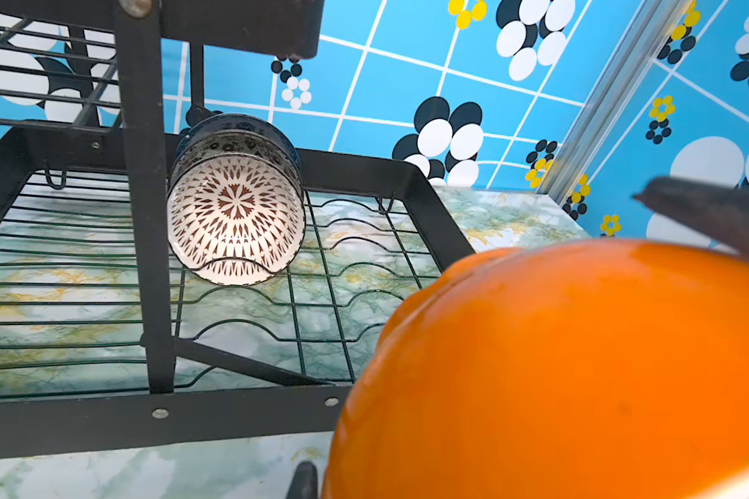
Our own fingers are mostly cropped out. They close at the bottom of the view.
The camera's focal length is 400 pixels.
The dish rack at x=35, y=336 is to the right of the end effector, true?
Nope.
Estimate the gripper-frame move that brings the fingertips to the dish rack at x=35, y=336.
Left by 21.6 cm / down by 9.4 cm / forward by 17.8 cm.
